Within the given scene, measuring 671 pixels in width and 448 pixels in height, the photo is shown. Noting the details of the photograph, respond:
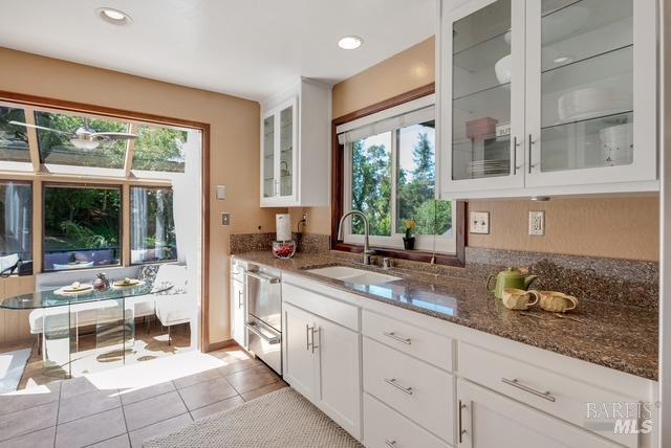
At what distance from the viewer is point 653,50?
3.37 ft

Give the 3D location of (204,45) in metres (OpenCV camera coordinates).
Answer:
(-0.86, -1.18, 2.22)

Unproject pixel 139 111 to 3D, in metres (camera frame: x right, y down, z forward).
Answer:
(-1.60, -0.92, 2.76)

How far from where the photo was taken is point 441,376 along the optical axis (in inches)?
52.0

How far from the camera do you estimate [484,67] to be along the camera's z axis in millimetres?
1549

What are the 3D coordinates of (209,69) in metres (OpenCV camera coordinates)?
(-0.97, -1.19, 2.60)

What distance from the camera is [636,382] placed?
869 mm

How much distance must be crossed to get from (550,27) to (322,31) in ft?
4.13

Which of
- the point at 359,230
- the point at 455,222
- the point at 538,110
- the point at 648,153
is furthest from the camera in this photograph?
the point at 359,230

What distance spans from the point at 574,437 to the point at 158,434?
2064mm

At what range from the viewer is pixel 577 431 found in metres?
0.96

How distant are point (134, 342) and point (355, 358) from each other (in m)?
2.93

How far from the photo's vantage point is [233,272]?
3.17 metres

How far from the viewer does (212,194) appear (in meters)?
3.11

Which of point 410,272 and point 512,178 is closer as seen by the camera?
point 512,178

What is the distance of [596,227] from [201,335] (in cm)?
303

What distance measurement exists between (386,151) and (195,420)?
7.38 feet

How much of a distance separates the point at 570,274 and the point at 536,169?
0.55m

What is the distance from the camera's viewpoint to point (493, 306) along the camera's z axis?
1396mm

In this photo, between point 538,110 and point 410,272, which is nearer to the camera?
point 538,110

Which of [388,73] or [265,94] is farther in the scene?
[265,94]

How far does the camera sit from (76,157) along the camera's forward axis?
4113 mm

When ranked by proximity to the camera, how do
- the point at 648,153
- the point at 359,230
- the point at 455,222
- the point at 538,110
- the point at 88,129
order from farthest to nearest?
the point at 88,129 > the point at 359,230 > the point at 455,222 > the point at 538,110 > the point at 648,153
